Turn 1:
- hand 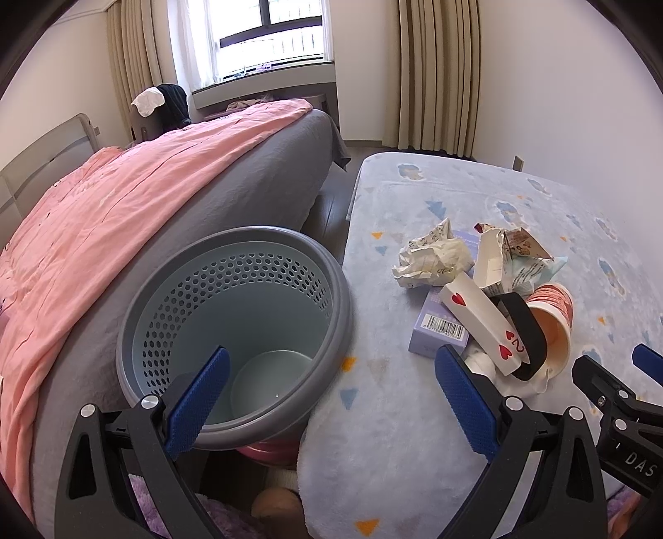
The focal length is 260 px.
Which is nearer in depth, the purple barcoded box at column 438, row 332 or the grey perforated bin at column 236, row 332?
the purple barcoded box
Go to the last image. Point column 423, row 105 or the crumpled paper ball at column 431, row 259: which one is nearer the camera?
the crumpled paper ball at column 431, row 259
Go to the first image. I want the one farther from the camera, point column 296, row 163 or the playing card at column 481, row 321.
point column 296, row 163
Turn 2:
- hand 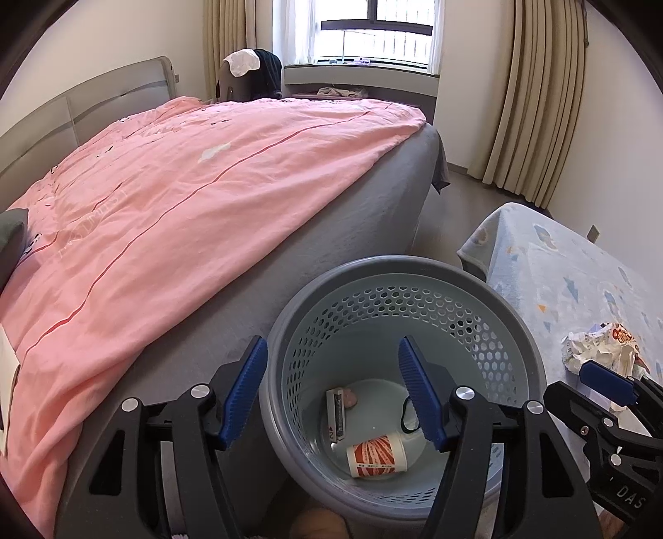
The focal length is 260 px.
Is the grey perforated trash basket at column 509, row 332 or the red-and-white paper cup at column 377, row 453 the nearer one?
the grey perforated trash basket
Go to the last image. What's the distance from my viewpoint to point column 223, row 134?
376 mm
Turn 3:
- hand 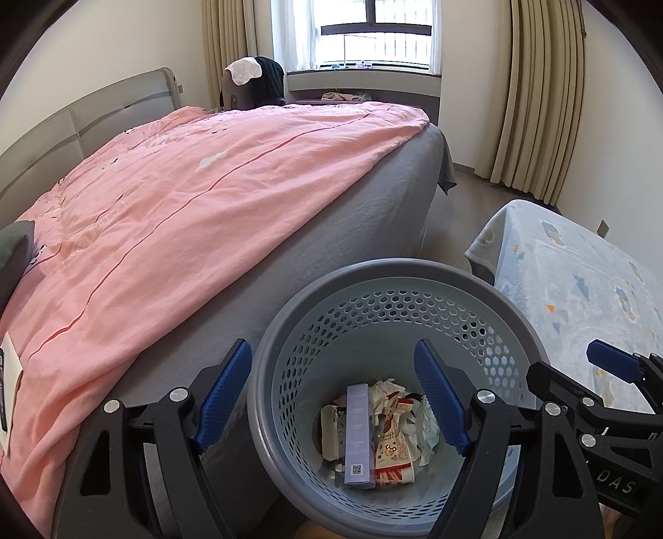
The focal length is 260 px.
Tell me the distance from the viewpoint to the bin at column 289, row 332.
222 mm
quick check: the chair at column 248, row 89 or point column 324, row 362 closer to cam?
point column 324, row 362
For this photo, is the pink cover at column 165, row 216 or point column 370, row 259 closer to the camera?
the pink cover at column 165, row 216
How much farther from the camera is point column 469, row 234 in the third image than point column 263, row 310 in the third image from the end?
737 mm
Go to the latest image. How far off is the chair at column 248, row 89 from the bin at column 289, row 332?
1842 mm
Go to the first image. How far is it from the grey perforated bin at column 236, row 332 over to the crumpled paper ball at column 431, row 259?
338 mm
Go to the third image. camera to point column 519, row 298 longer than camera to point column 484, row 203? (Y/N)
N
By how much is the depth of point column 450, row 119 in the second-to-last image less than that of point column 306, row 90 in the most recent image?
466 mm
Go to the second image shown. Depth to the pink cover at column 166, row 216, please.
227 mm
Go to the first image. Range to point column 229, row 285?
360 mm
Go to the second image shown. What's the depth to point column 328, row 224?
309 mm
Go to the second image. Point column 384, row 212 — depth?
392 mm
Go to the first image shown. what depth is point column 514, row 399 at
62 mm
